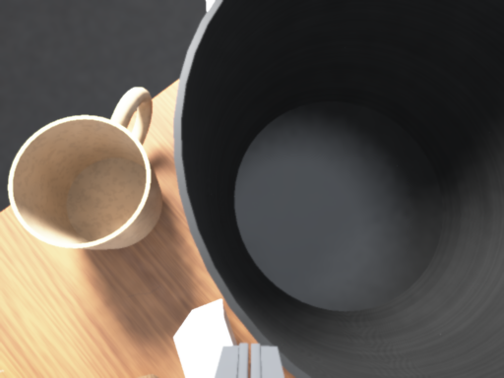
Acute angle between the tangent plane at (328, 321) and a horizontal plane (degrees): 69
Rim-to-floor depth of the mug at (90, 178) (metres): 0.06
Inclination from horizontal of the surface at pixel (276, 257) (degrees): 0
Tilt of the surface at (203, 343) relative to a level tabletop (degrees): 0
